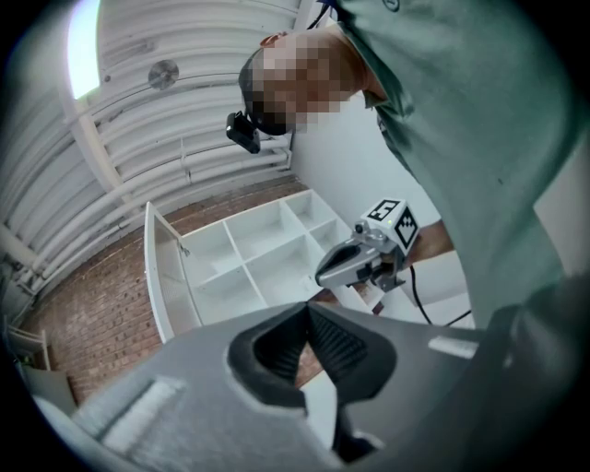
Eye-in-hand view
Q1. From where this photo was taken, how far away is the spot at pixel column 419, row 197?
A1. roughly 766 mm

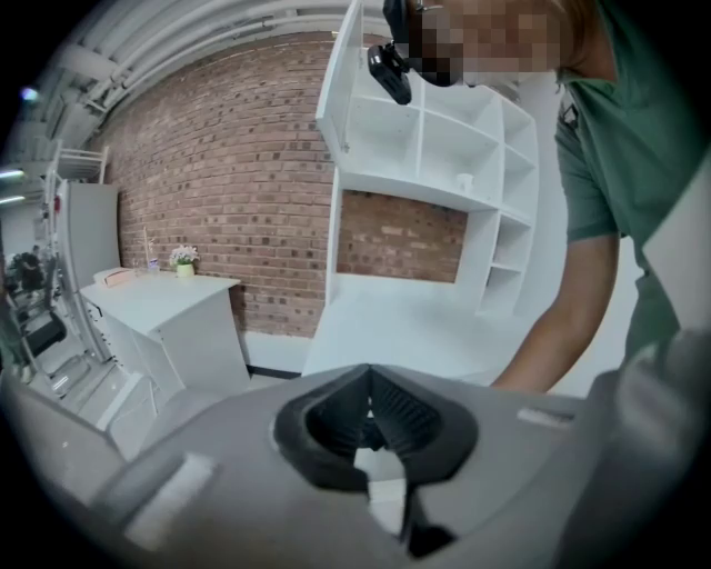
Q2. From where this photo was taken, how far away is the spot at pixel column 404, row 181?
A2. roughly 567 mm

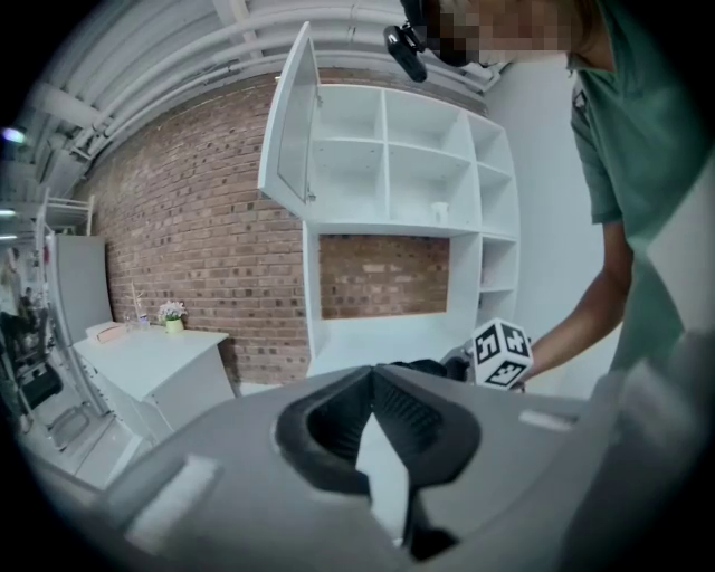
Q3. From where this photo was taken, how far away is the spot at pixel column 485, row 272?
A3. roughly 937 mm

